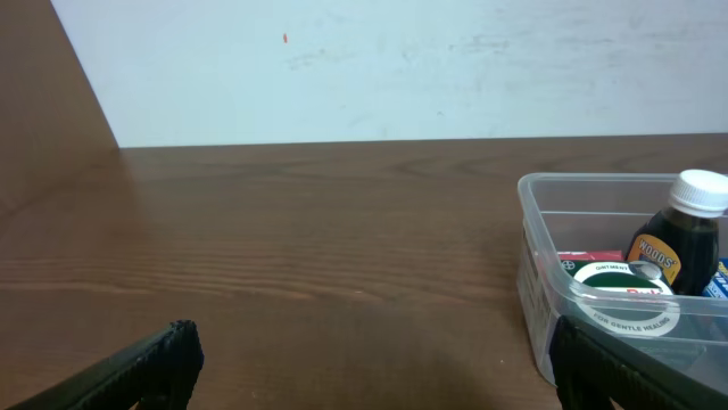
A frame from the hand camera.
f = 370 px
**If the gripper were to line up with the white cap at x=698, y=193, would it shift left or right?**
Right

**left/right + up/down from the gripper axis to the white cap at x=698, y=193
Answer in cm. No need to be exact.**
Right 21 centimeters; down 2 centimeters

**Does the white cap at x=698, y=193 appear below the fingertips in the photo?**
No

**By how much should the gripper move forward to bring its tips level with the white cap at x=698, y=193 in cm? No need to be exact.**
14 centimeters

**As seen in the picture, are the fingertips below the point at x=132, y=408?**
No

